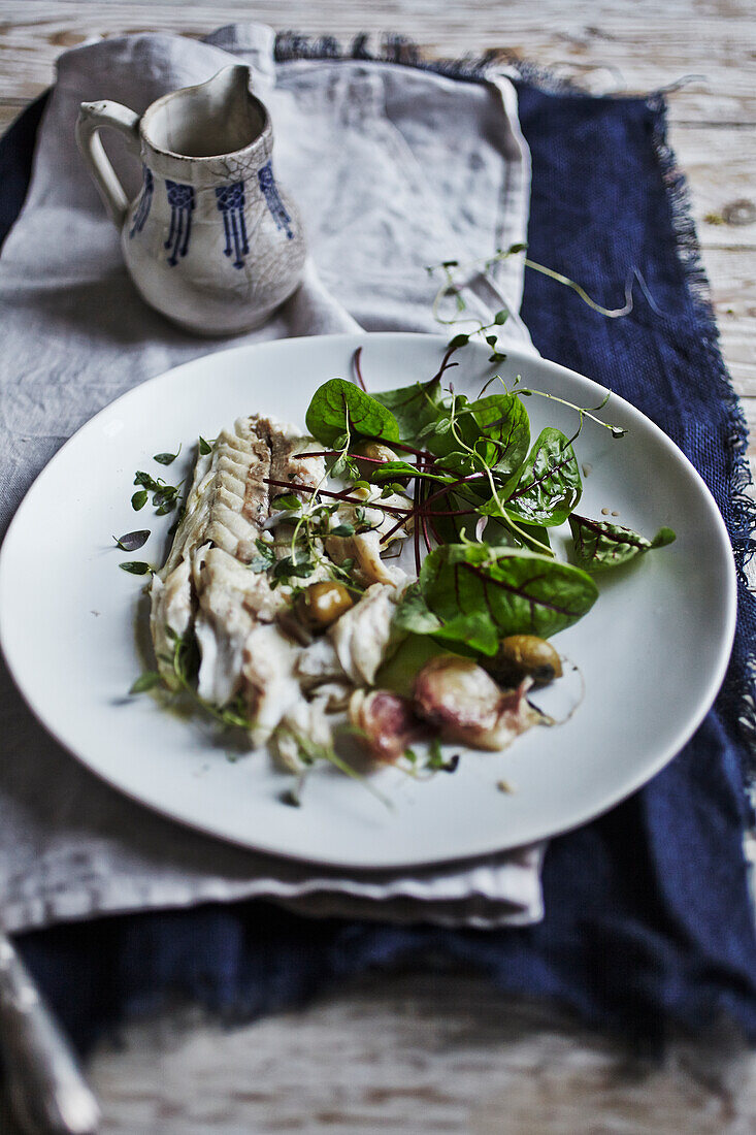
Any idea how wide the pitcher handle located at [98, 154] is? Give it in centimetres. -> 2.4 cm
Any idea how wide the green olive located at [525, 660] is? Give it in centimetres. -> 1.6 cm
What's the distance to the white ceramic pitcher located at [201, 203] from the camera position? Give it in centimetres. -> 53.5 cm
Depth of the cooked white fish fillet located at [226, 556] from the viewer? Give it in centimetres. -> 47.1 cm
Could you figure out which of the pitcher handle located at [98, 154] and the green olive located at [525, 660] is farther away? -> the pitcher handle
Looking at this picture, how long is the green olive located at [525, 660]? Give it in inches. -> 0.9 in
